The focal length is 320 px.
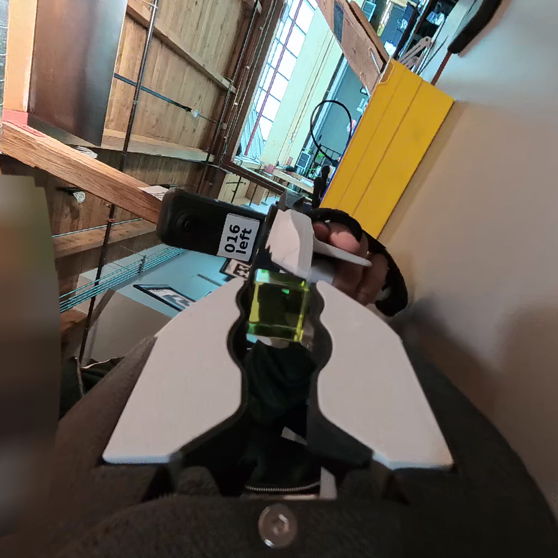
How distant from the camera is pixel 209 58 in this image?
519.8 cm

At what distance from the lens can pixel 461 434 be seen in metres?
0.067

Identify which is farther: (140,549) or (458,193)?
(458,193)

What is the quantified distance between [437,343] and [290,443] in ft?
0.948

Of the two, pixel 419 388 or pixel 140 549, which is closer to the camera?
pixel 140 549

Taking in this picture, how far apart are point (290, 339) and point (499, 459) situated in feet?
0.281

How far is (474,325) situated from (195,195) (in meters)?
0.210

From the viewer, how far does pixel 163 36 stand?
3.797m

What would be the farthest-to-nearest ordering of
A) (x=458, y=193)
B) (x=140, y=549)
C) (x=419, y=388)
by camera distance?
(x=458, y=193)
(x=419, y=388)
(x=140, y=549)

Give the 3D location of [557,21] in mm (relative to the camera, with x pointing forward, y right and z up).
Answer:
(258, 209, 192)

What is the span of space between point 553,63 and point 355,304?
250 mm

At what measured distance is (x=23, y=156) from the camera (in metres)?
2.133

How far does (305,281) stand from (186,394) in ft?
0.250

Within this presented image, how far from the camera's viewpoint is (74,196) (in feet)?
11.477

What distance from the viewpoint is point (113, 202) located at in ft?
7.000

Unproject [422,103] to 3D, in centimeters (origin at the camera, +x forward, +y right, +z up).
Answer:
(44.8, 19.0, 23.1)

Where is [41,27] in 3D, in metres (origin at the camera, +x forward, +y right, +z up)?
(2.112, -1.455, 1.521)

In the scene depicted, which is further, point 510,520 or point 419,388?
point 419,388

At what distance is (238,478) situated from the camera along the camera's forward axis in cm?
34.1

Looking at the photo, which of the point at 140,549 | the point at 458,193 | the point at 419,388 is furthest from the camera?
the point at 458,193

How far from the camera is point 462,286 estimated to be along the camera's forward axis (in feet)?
0.652

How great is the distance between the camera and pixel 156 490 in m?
0.058

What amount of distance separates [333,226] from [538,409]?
149 millimetres
